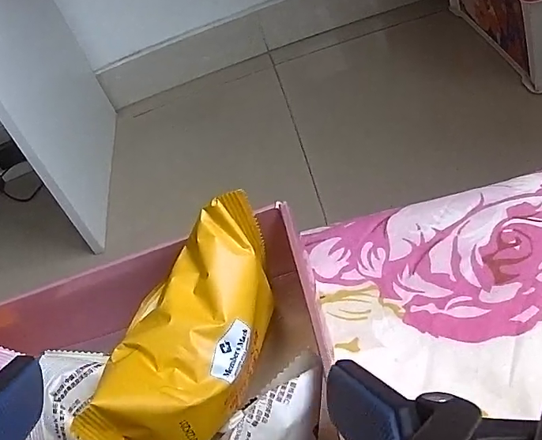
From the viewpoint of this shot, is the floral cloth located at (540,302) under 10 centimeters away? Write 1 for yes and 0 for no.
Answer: 0
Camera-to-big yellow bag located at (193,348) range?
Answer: 20.2 centimeters
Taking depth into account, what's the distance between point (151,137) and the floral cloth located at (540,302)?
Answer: 88.4 centimeters
